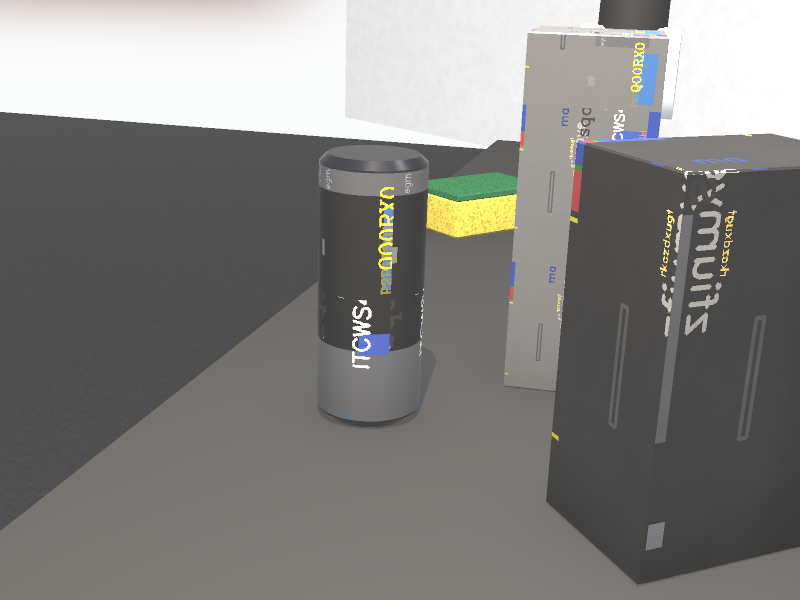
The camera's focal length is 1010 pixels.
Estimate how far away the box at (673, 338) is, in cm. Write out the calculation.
True size: about 16.9 cm
Edge pixels: (673, 137), (673, 576)
Size in pixels = 576 - 137 = 439 px
Depth = focal length * true size / size in pixels = 1010 * 16.9 / 439 = 38.9 cm
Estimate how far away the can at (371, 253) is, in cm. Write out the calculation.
True size: about 13.8 cm
Edge pixels: (368, 426), (374, 145)
Size in pixels = sqrt((374 - 368)^2 + (426 - 145)^2) = 281 px
Depth = focal length * true size / size in pixels = 1010 * 13.8 / 281 = 49.6 cm
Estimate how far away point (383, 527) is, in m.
0.415
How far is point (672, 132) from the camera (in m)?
4.385
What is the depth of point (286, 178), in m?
4.279
